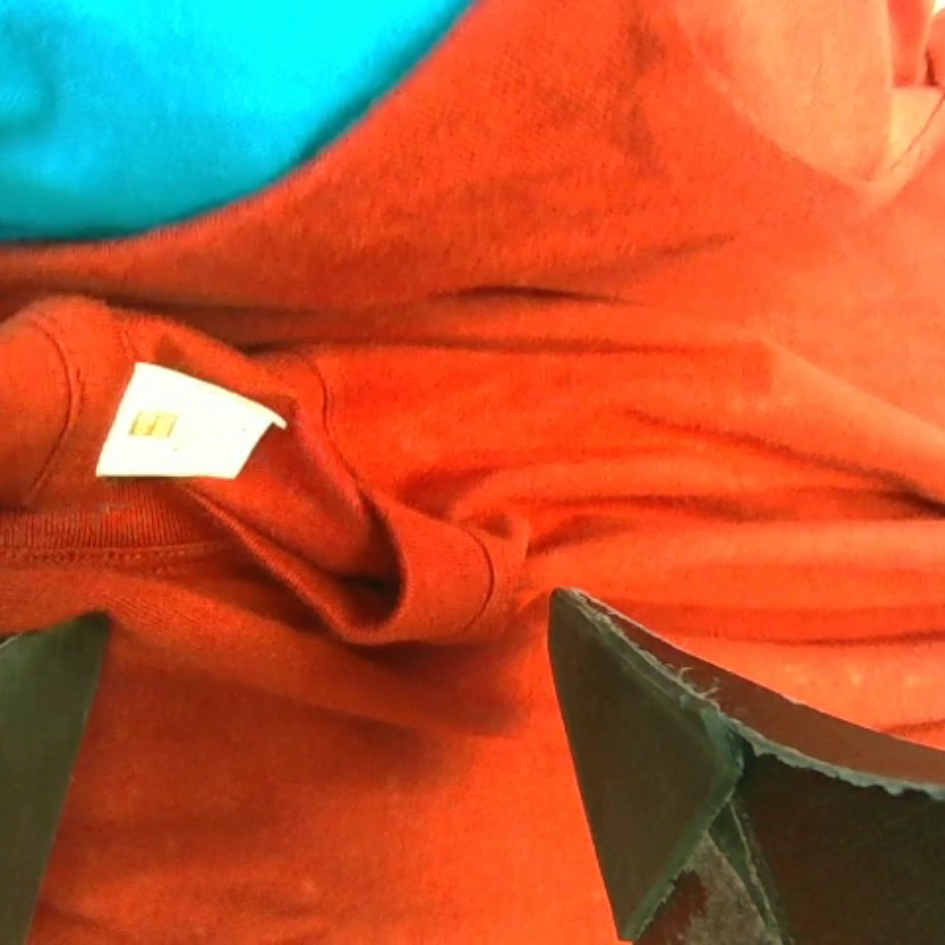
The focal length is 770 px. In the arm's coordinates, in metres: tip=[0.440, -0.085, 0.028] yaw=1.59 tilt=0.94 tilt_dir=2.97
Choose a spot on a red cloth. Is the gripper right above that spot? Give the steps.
Red cloth: pixel (609, 319)
Where the gripper would land: (322, 605)
Offset right in the picture ≈ 0.063 m
Offset up in the picture ≈ 0.061 m
Picture right, in the arm's axes = (cos(yaw), sin(yaw)) = (cos(1.59), sin(1.59)) = (-0.019, 1.000)
Picture up, in the arm's axes = (-sin(yaw), cos(yaw)) = (-1.000, -0.019)
Move = offset right * picture right + offset up * picture up = 0.063 * (-0.019, 1.000) + 0.061 * (-1.000, -0.019) = (-0.062, 0.062) m
Target = tip + move = (0.440, -0.085) + (-0.062, 0.062) = (0.378, -0.023) m
Distance to move = sqrt((-0.062)^2 + 0.062^2) = 0.088 m
Lined up (within 0.02 m)? 0.088 >= 0.02, so no
